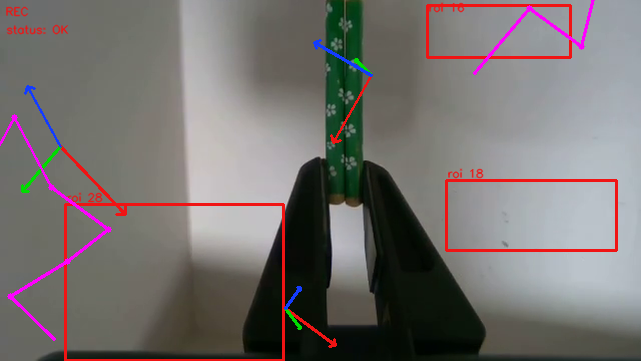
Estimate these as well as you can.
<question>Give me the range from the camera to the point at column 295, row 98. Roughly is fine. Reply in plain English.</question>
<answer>The point at column 295, row 98 is at a depth of 7 inches.</answer>
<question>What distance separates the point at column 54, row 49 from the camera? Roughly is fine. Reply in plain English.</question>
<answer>From the viewpoint of this photo, the point at column 54, row 49 is 4 inches away.</answer>
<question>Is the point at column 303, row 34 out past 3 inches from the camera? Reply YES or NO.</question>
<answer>YES</answer>
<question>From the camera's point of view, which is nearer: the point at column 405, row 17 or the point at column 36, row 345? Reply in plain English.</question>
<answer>Depth-wise, of the point at column 405, row 17 and the point at column 36, row 345, the nearer is the point at column 36, row 345.</answer>
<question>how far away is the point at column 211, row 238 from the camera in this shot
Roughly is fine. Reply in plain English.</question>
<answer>The distance between the lens and the point at column 211, row 238 is 8 inches.</answer>
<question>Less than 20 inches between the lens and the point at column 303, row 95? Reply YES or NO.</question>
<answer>YES</answer>
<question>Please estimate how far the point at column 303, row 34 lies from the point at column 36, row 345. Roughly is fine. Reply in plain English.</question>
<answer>The vector from the point at column 303, row 34 to the point at column 36, row 345 has a length of 7 inches.</answer>
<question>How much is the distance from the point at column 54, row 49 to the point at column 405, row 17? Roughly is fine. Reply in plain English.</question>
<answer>The direct distance between the point at column 54, row 49 and the point at column 405, row 17 works out to 6 inches.</answer>
